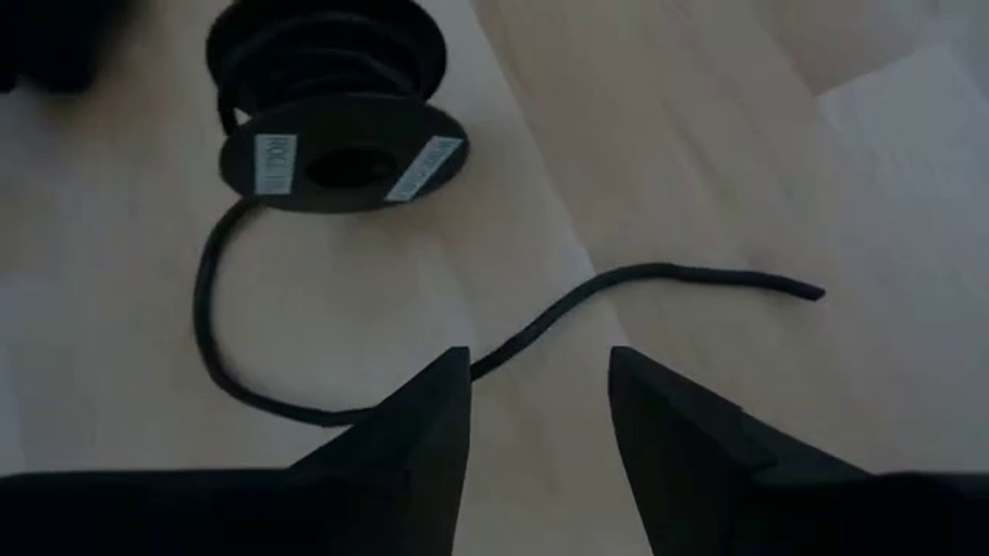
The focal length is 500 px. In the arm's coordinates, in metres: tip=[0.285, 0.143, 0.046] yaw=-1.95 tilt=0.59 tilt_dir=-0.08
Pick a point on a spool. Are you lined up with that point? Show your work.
Spool: pixel (328, 67)
Going straight down, the gripper lands at: (561, 370)
Error right in the image ≈ -0.051 m
Error up in the image ≈ 0.071 m
Image right, in the arm's axes = (cos(yaw), sin(yaw)) = (cos(-1.95), sin(-1.95)) = (-0.370, -0.929)
Image up, in the arm's axes = (-sin(yaw), cos(yaw)) = (0.929, -0.370)
Move = error right * image right + error up * image up = -0.051 * (-0.370, -0.929) + 0.071 * (0.929, -0.370) = (0.085, 0.021) m
New position = tip + move = (0.285, 0.143) + (0.085, 0.021) = (0.370, 0.164) m
Length of the move = sqrt(0.085^2 + 0.021^2) = 0.088 m
Lined up (within 0.02 m)? 0.088 >= 0.02, so no
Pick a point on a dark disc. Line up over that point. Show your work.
Dark disc: pixel (345, 153)
Going straight down, the gripper lands at: (561, 370)
Error right in the image ≈ -0.052 m
Error up in the image ≈ 0.054 m
Image right, in the arm's axes = (cos(yaw), sin(yaw)) = (cos(-1.95), sin(-1.95)) = (-0.370, -0.929)
Image up, in the arm's axes = (-sin(yaw), cos(yaw)) = (0.929, -0.370)
Move = error right * image right + error up * image up = -0.052 * (-0.370, -0.929) + 0.054 * (0.929, -0.370) = (0.069, 0.028) m
New position = tip + move = (0.285, 0.143) + (0.069, 0.028) = (0.354, 0.171) m
Length of the move = sqrt(0.069^2 + 0.028^2) = 0.074 m
Lined up already (within 0.02 m)? 0.074 >= 0.02, so no
